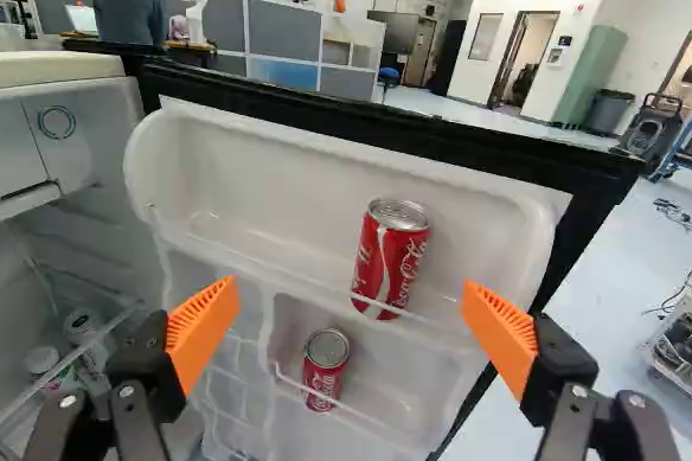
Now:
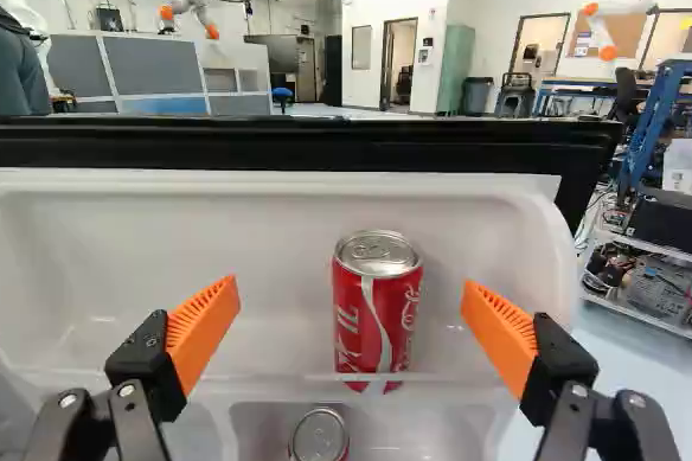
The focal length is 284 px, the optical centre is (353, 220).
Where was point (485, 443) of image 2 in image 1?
[450, 398]
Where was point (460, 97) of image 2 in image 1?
[586, 110]
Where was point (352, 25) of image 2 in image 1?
[481, 11]
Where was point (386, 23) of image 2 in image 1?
[522, 13]
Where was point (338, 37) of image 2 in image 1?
[462, 22]
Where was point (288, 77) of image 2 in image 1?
[399, 58]
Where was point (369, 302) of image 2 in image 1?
[380, 244]
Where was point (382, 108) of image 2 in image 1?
[489, 106]
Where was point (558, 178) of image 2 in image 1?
[569, 196]
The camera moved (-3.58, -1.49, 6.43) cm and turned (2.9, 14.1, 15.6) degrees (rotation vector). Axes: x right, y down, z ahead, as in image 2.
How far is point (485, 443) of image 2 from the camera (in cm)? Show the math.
Same point in image 1: (450, 398)
Lens distortion: small
Without the rotation = (450, 398) rotated by (-2.9, -14.1, -15.6) degrees = (423, 383)
Shift in x = 423 − 485 = -62 px
Pixels from centre = 423 − 353 = 70 px
Depth = (focal length × move right − pixels from centre × move ahead) / shift = (284 × (-3.58) − 70 × 6.43) / (-62) = (-1016.72 − 450.1) / (-62) = -1466.82 / (-62) = 23.7 cm
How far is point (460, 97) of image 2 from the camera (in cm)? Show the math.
Same point in image 1: (586, 110)
Lens distortion: small
Without the rotation = (586, 110) rotated by (-2.9, -14.1, -15.6) degrees = (456, 99)
Shift in x = 456 − 460 = -4 px, too small to triangulate
Depth by eye ≈ 703.8 cm
